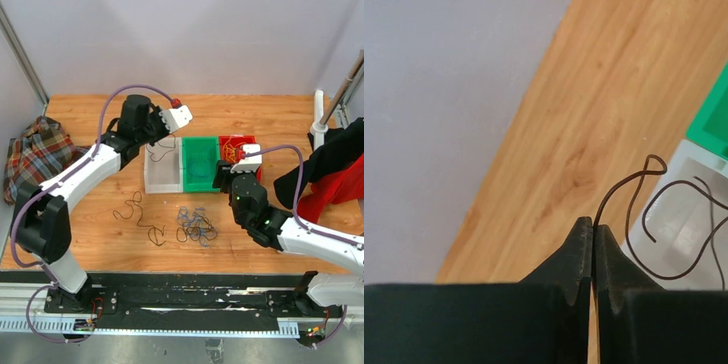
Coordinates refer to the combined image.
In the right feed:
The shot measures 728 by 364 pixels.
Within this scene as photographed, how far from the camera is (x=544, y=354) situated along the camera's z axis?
0.115ft

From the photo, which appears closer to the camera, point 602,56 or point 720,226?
point 720,226

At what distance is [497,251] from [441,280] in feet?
0.470

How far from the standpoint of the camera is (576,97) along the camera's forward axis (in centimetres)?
42.5

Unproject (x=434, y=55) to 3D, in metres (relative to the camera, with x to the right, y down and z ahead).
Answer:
(-0.119, -0.138, 0.397)

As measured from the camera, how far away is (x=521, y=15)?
42.6 centimetres

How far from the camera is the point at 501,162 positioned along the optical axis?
0.508m

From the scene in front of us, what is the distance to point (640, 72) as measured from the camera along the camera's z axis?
36.6 cm

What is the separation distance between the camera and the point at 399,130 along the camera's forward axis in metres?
0.422

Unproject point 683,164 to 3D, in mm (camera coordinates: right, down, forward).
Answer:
(102, -13, 243)

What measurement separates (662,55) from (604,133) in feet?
0.340

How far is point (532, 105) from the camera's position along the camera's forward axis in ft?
1.564

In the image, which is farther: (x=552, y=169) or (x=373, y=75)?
(x=552, y=169)

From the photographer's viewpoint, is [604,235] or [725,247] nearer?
[604,235]

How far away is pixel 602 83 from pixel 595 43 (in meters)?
0.054

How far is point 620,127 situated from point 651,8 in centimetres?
13.4

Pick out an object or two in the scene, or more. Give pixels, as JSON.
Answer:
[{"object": "thin black cable", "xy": [653, 240]}]

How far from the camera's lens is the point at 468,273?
1.747 feet
